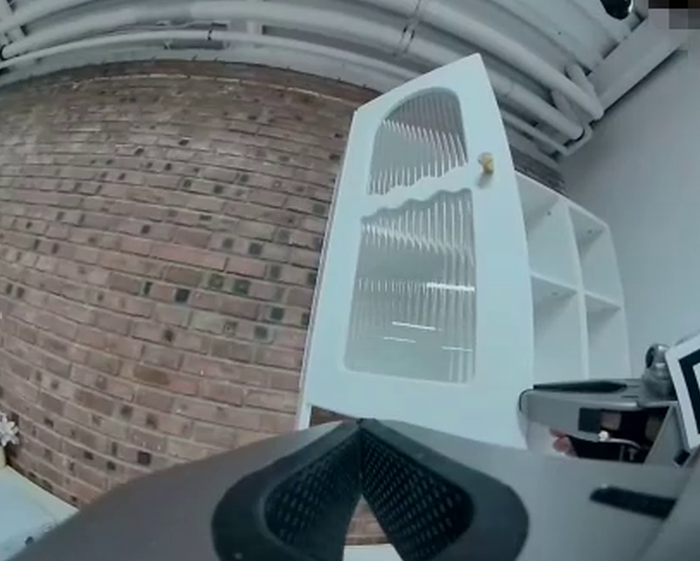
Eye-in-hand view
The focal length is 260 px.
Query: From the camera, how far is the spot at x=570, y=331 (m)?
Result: The camera is 0.572 meters from the spot at x=570, y=331.
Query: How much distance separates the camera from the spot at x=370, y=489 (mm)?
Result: Around 91 millimeters.
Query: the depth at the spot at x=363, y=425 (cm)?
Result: About 9.9 centimeters from the camera.
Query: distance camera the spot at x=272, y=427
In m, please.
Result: About 0.608 meters from the camera.
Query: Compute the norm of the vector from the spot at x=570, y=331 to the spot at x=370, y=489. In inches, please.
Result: Just about 30.0 inches.
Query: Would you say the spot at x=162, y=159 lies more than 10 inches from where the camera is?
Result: yes
